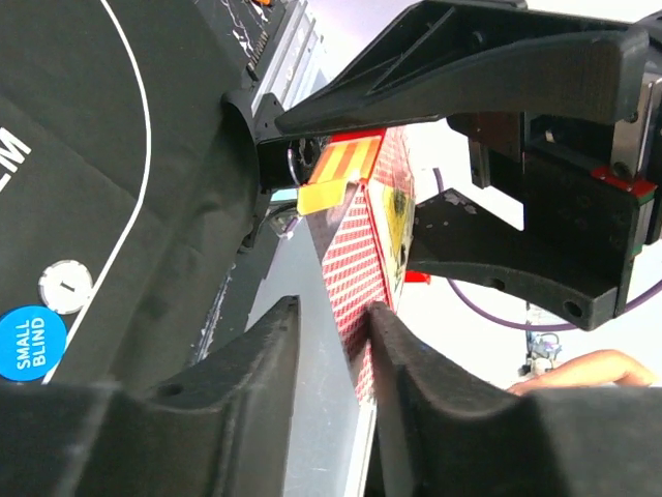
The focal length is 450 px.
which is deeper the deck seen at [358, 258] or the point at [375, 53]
The point at [375, 53].
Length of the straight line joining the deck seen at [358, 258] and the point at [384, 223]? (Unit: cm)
~2.7 cm.
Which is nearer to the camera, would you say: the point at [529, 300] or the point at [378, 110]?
The point at [378, 110].
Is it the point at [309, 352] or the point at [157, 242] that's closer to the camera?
The point at [157, 242].
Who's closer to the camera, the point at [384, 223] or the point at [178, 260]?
The point at [384, 223].
